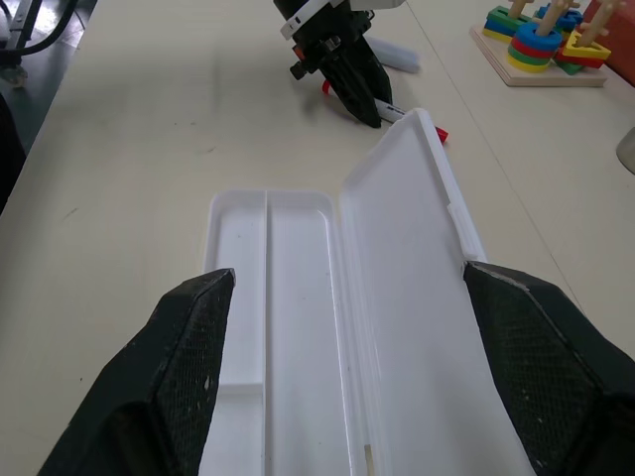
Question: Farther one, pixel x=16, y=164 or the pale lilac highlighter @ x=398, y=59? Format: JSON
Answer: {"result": "pale lilac highlighter @ x=398, y=59"}

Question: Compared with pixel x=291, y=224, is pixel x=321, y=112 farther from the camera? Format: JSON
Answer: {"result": true}

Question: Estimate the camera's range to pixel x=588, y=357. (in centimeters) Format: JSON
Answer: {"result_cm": 6.1}

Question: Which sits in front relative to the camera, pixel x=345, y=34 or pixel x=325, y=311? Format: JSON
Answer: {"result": "pixel x=325, y=311"}

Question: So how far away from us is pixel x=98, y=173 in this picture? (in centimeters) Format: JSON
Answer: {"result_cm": 29.2}

